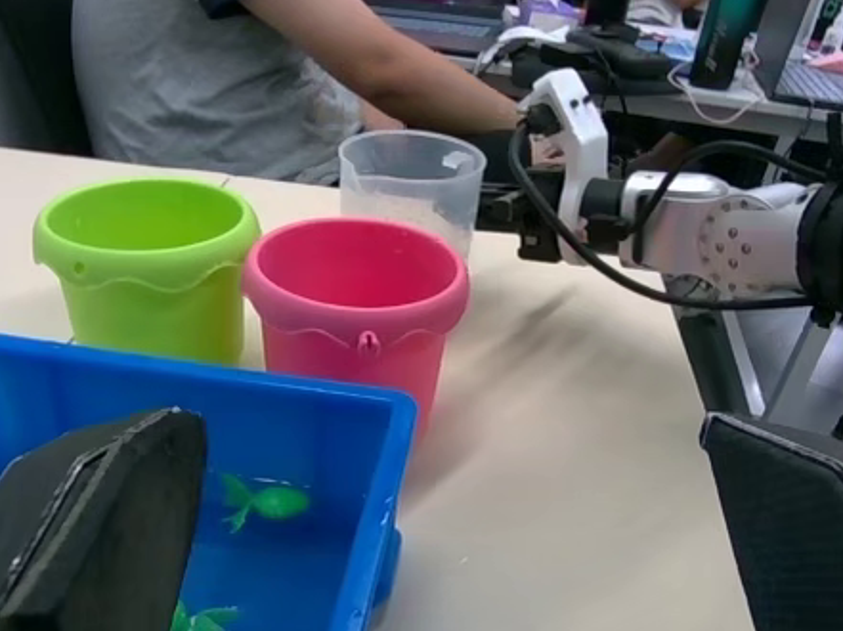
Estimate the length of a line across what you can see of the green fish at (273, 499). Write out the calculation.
Physical size ~ 3.7 cm
Edge pixels: (227, 503), (307, 497)
Apparent size = sqrt((307 - 227)**2 + (503 - 497)**2) = 80 px
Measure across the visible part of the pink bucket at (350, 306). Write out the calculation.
Physical size ~ 10.1 cm
Edge pixels: (243, 270), (444, 338)
Apparent size = sqrt((444 - 243)**2 + (338 - 270)**2) = 212 px
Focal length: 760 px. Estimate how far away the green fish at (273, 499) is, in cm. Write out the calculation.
Depth = focal length * physical size / apparent size = 760 * 3.7 / 80 = 35.1 cm
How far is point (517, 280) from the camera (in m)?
0.602
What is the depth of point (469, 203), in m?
0.500
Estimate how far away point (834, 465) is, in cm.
7.4
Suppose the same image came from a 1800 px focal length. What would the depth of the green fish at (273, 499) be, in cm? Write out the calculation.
Depth = focal length * physical size / apparent size = 1800 * 3.7 / 80 = 83.2 cm
